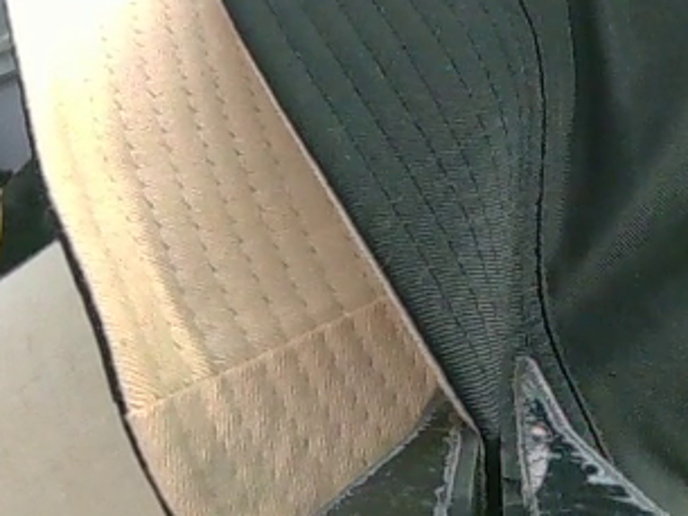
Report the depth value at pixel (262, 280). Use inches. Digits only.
6.9
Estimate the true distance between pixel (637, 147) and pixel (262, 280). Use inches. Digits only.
3.6
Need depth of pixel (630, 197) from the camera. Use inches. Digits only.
7.7
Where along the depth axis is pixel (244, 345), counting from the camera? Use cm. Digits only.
17.2
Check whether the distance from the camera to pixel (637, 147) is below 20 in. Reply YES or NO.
YES
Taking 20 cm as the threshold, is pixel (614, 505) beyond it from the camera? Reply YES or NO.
NO
